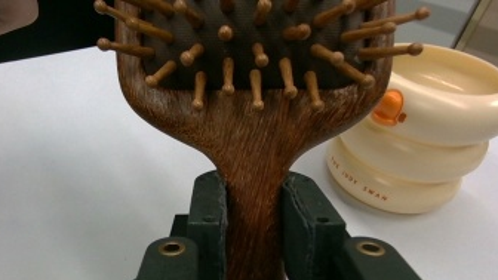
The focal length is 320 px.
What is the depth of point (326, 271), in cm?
7.2
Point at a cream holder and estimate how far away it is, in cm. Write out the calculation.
Position in the image: (400, 159)
Opposite edges: (366, 204), (478, 60)
Span in pixels = √((478 - 366)² + (204 - 60)²) = 182 px
Real span ≈ 12.5 cm
Distance from the camera = focal length · real span / span in pixels = 320 · 12.5 / 182 = 22.0 cm
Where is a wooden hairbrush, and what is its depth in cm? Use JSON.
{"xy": [255, 76], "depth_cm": 8.1}
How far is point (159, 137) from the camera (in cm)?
30.5
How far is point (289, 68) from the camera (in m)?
0.081
